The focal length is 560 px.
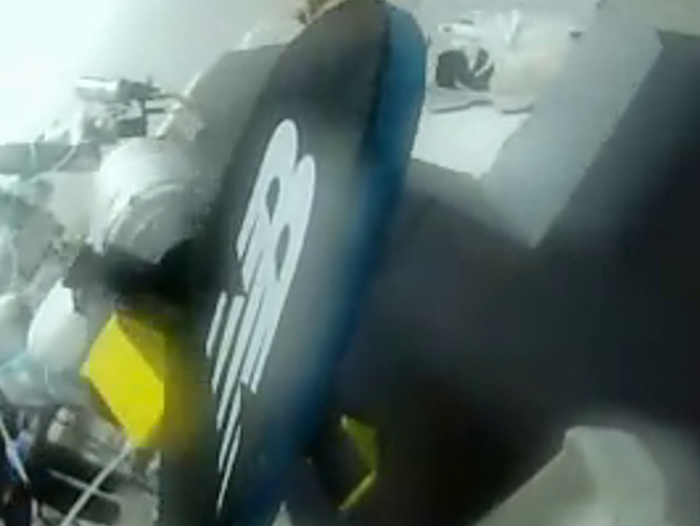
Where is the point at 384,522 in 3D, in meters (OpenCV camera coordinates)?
(0.038, 0.231, 0.470)

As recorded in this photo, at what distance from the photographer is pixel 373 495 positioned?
1.631 ft

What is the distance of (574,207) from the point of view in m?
0.506

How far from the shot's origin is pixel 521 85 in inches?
23.76

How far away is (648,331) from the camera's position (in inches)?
15.16

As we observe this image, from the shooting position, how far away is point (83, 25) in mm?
3728

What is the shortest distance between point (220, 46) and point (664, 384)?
4559 mm

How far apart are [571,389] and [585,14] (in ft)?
1.304

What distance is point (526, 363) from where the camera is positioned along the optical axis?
458mm

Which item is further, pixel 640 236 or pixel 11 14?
pixel 11 14

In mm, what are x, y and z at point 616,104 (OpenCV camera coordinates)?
(271, -169, 501)

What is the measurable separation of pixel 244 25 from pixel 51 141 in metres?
3.339

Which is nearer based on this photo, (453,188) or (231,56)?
(453,188)

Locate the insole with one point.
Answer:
(278, 318)

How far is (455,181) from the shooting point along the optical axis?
525mm

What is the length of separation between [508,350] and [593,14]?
1.086ft

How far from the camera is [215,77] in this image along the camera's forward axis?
7.911 feet

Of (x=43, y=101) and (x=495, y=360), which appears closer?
(x=495, y=360)
